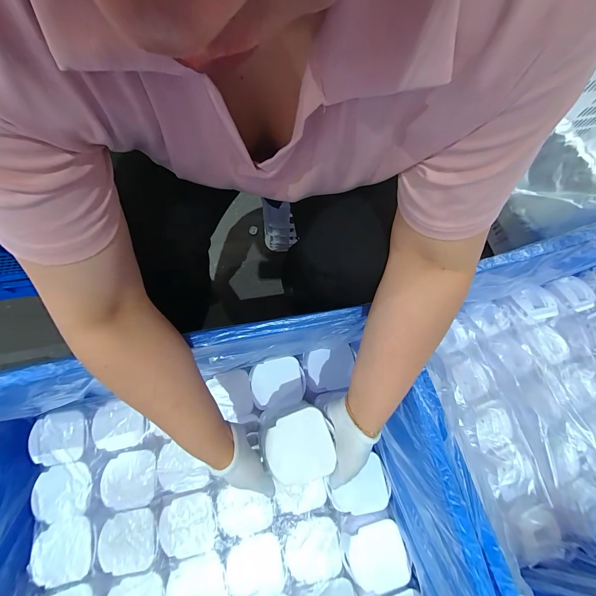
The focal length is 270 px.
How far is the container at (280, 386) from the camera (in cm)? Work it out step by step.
Opposite edges: (250, 388), (304, 376)
True size ≈ 10.6 cm
Size in pixels = √((304 − 250)² + (388 − 376)²) = 55 px
Distance = focal length × true size ÷ size in pixels = 270 × 10.6 ÷ 55 = 52.0 cm
